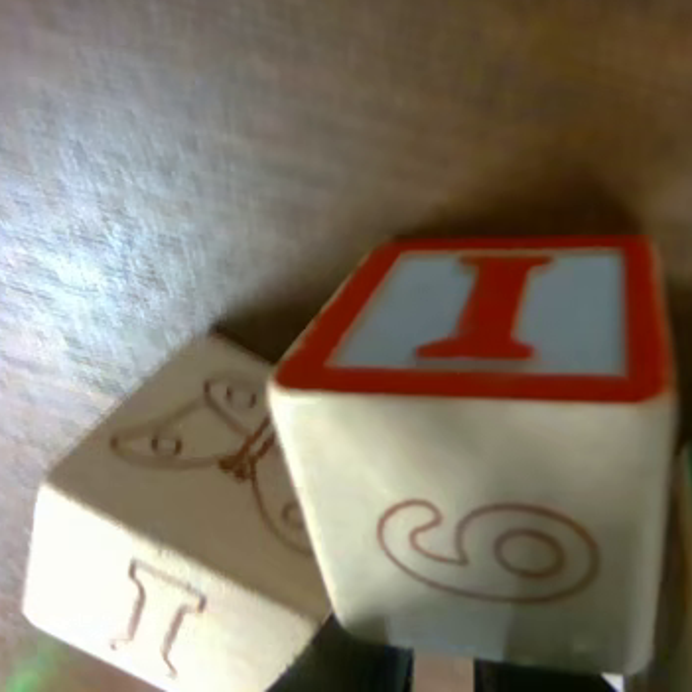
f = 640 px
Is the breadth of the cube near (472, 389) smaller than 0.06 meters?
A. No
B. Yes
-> B.
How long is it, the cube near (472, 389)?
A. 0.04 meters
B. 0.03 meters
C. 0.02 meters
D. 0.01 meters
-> A.
